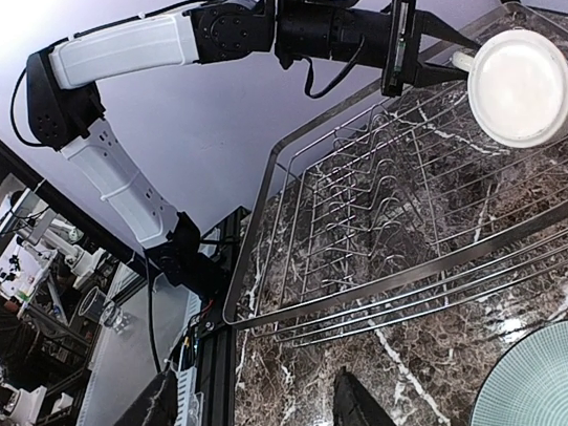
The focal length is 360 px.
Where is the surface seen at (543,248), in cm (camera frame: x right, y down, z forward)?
(23.3, 3.2, 26.4)

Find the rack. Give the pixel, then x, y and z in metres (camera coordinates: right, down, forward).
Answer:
[369,208], at (0.115, -0.006, 0.475)

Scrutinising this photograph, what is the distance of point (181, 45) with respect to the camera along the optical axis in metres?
0.316

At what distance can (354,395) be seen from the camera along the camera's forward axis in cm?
7.9

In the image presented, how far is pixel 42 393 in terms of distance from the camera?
2.572 feet

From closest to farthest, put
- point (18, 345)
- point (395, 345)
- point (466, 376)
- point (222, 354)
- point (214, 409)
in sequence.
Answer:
point (466, 376) → point (395, 345) → point (214, 409) → point (222, 354) → point (18, 345)

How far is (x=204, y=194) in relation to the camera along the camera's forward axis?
0.744 m

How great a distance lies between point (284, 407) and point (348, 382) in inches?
12.21

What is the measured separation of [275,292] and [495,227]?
0.986 feet

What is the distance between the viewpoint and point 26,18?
0.494 m

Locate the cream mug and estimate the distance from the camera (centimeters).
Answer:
(521, 85), 24.2 centimeters

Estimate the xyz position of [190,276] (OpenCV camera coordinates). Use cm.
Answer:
(-14.6, 10.0, 54.4)

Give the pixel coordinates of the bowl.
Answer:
[547, 397]

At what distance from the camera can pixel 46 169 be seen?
0.674m

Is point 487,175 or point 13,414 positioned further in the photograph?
point 13,414

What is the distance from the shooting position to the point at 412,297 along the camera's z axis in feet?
1.112

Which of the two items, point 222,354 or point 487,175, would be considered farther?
point 222,354

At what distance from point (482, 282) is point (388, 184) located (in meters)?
0.218

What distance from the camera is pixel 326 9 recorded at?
11.82 inches

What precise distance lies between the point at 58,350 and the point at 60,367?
0.539 meters
